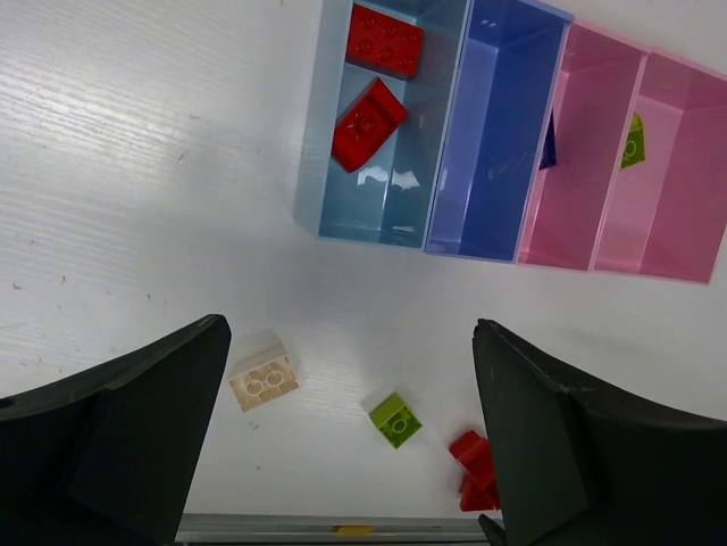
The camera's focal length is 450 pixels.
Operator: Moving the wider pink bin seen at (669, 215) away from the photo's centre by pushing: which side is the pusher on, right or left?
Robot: Left.
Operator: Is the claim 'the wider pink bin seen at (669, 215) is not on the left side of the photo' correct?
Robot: Yes.
